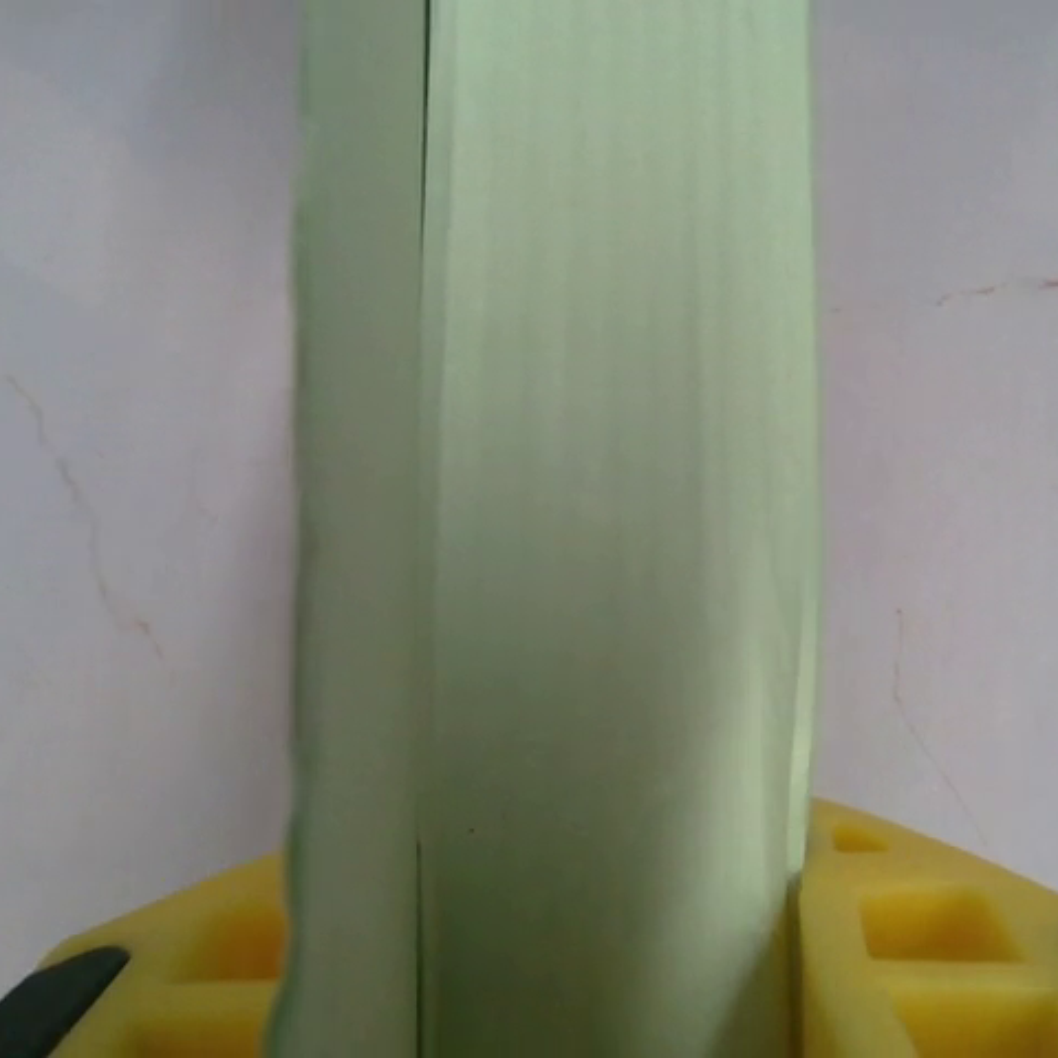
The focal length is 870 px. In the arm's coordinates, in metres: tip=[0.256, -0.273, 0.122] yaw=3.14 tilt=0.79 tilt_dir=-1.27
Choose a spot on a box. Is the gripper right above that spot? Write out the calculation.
Box: at (589, 552)
Spot straight below the gripper: (742, 818)
Offset right in the picture ≈ 0.011 m, ignoring height (the point only appears left of the landing spot because of the viewpoint)
Offset up in the picture ≈ 0.022 m
Picture right, in the arm's axes = (cos(yaw), sin(yaw)) = (cos(3.14), sin(3.14)) = (-1.000, 0.002)
Picture up, in the arm's axes = (-sin(yaw), cos(yaw)) = (-0.002, -1.000)
Move = offset right · picture right + offset up · picture up = 0.011 · (-1.000, 0.002) + 0.022 · (-0.002, -1.000) = (-0.011, -0.022) m
Goal = tip + move = (0.256, -0.273) + (-0.011, -0.022) = (0.245, -0.295) m
Length of the move = √((-0.011)² + (-0.022)²) = 0.025 m
Lined up (within 0.02 m)? 0.025 ≥ 0.02, so no
